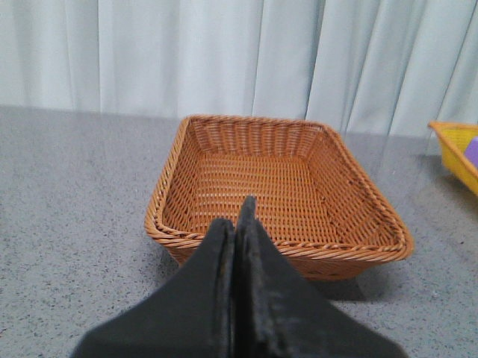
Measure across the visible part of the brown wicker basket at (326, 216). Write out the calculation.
Actual span ≈ 24.4 cm
Edges: (158, 181), (393, 210)
Span in pixels = √((393 − 158)² + (210 − 181)²) = 237 px
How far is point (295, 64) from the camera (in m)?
0.73
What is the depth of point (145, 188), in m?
0.50
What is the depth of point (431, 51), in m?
0.73
